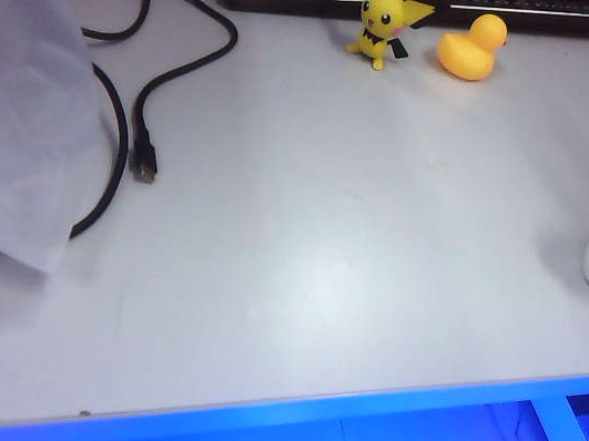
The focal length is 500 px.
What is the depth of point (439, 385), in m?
0.227
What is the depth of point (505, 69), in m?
0.438
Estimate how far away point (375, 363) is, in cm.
22.4
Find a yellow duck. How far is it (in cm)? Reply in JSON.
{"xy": [465, 54], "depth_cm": 39.1}
